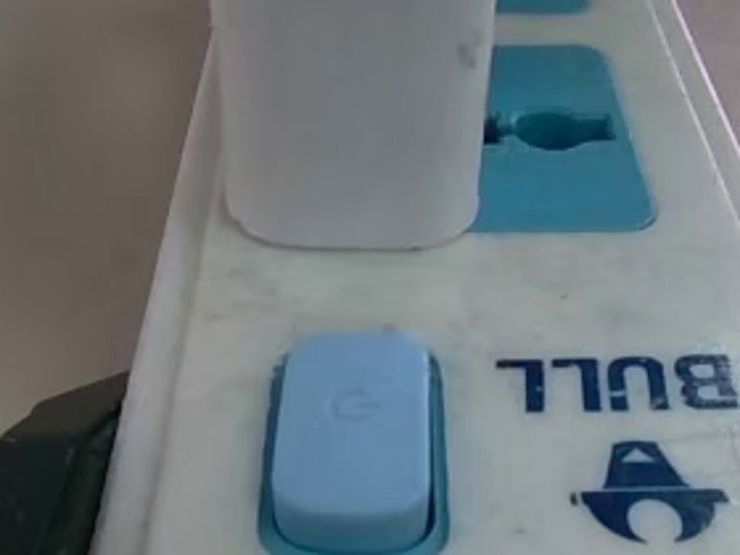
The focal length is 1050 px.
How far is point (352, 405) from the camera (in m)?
0.075
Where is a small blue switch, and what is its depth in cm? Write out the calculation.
Position in the image: (355, 408)
Endpoints: (268, 447), (437, 447)
Span in pixels = 437 − 268 = 169 px
True span ≈ 1.2 cm
Depth = focal length × true span ÷ span in pixels = 1050 × 1.2 ÷ 169 = 7.5 cm
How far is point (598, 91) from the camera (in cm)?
11.0
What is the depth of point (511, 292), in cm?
8.8
